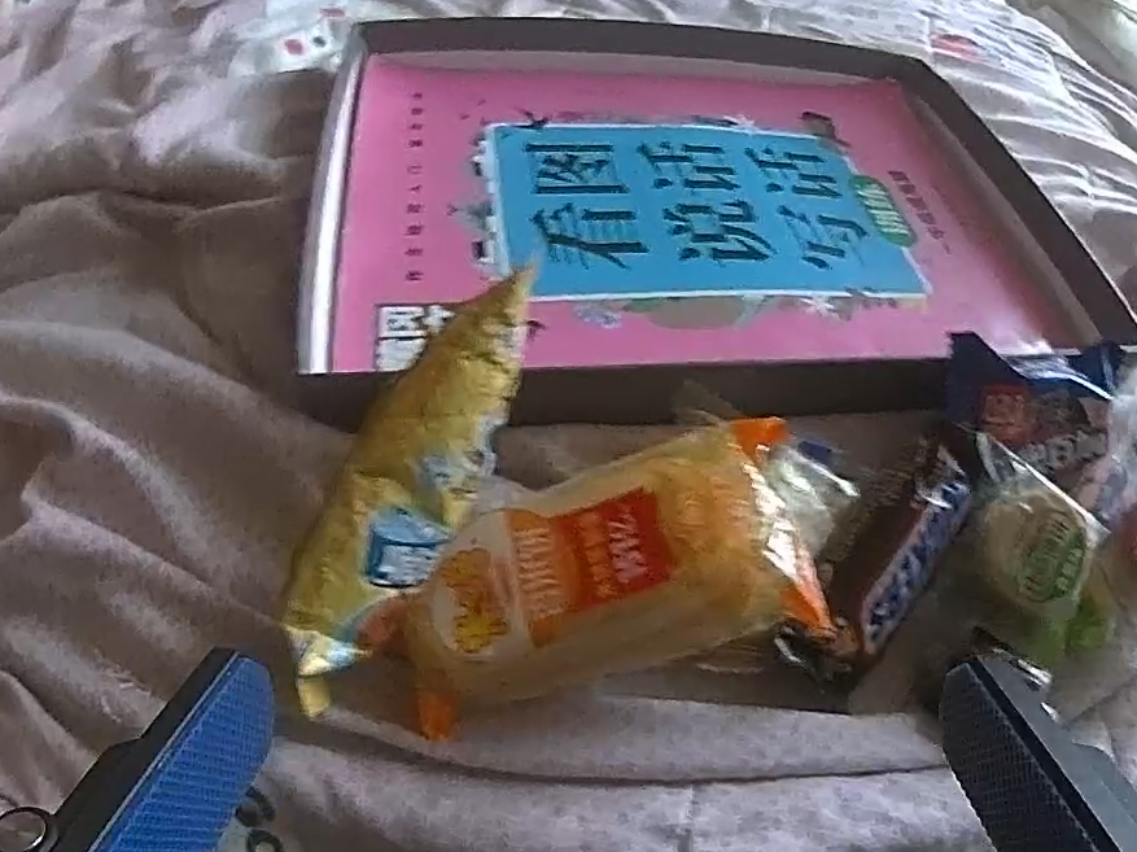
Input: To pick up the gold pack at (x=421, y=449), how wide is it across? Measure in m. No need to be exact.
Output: 0.03
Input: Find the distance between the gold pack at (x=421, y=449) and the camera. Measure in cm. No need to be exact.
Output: 17
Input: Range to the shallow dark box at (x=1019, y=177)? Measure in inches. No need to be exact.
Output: 13
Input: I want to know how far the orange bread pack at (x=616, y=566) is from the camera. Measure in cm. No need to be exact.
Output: 17
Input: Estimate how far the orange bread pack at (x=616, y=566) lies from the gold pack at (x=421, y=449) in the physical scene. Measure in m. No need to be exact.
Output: 0.05
